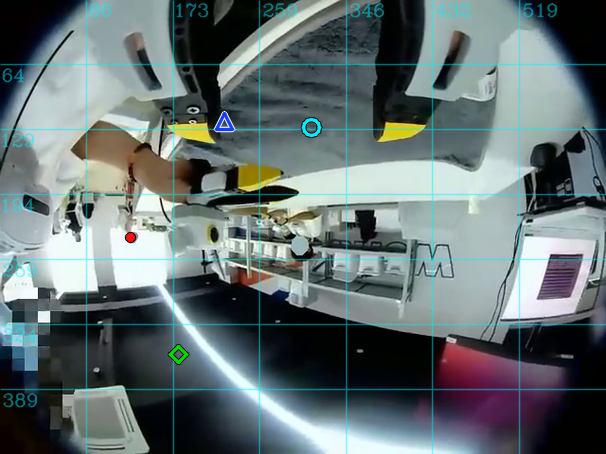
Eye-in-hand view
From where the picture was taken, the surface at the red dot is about 324 cm away.
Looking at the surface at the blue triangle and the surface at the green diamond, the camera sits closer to the surface at the blue triangle.
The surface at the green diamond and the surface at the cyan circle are 343 cm apart.
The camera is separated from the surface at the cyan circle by 25 cm.
